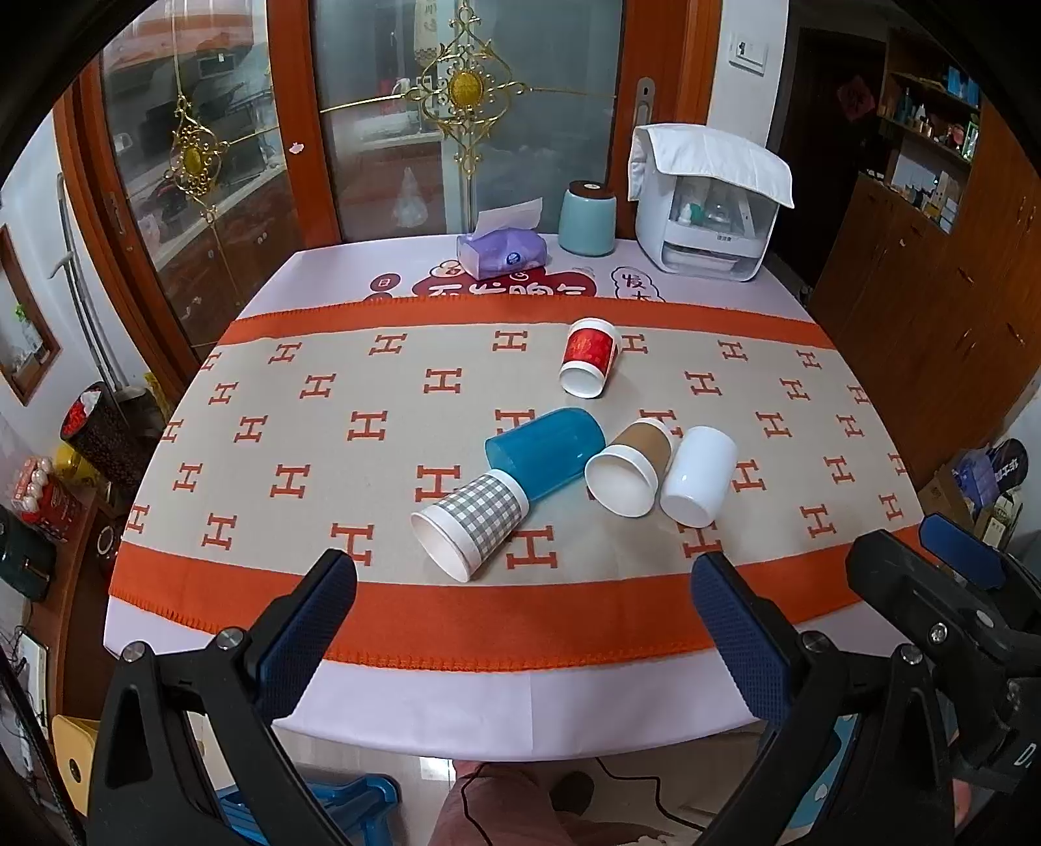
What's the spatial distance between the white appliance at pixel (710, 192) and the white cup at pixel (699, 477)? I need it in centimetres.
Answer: Roughly 55.6 cm in a straight line.
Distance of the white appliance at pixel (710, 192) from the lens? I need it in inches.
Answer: Approximately 22.0 in.
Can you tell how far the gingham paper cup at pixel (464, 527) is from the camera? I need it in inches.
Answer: 11.8 in or so.
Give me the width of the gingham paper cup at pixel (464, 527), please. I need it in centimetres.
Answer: 5.8 cm, roughly.
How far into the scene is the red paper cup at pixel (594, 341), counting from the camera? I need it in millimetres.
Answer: The red paper cup at pixel (594, 341) sits about 446 mm away.
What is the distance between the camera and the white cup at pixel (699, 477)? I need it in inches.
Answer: That's 13.6 in.
